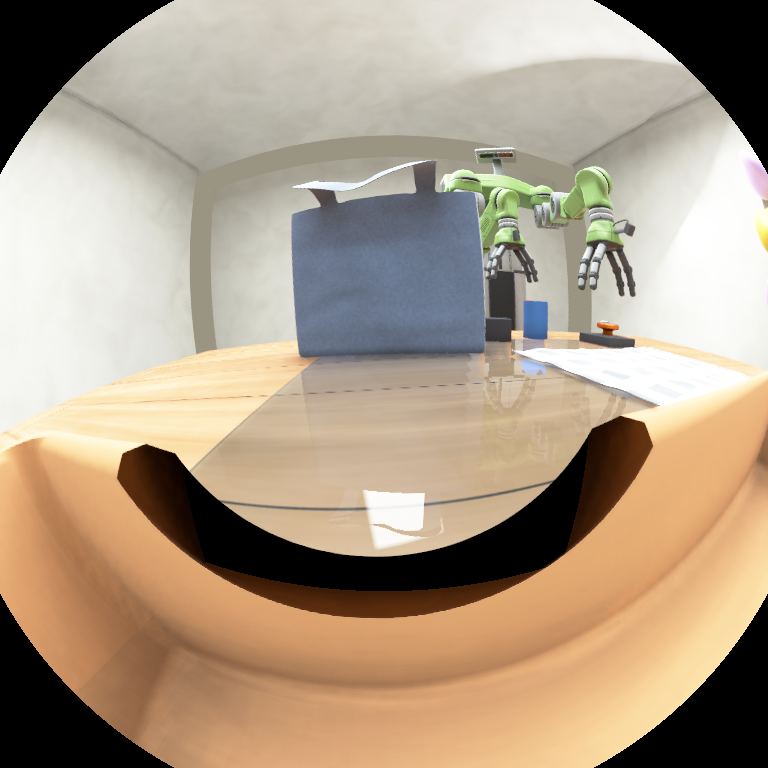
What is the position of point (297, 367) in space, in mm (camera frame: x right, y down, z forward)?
(-106, -20, 310)

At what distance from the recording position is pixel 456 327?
0.323m

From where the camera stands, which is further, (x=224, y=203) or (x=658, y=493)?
(x=224, y=203)

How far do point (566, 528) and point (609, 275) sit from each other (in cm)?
351.8

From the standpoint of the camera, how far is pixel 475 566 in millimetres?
17

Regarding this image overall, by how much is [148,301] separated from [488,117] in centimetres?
378.8

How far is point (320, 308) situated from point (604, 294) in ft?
11.168

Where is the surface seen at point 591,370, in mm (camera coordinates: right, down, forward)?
(212, -14, 212)

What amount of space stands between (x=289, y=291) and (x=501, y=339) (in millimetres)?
3034

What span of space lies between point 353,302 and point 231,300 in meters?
3.396

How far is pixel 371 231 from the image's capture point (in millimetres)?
312

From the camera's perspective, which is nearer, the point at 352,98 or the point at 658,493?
the point at 658,493

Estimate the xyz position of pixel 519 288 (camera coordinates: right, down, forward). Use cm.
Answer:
(64.1, -45.1, 107.8)

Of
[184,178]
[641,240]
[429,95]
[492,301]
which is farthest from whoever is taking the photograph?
[184,178]

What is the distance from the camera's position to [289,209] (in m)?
2.666

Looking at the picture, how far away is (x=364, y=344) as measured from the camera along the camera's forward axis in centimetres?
35.2

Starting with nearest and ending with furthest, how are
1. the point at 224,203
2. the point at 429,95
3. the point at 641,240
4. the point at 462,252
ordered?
1. the point at 462,252
2. the point at 429,95
3. the point at 641,240
4. the point at 224,203

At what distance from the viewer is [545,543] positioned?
0.017 m

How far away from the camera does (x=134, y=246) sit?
1348 mm

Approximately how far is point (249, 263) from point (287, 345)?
3.036 meters

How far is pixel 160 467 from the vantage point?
0.014m

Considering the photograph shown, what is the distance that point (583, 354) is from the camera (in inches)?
11.81

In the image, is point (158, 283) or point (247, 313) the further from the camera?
point (247, 313)
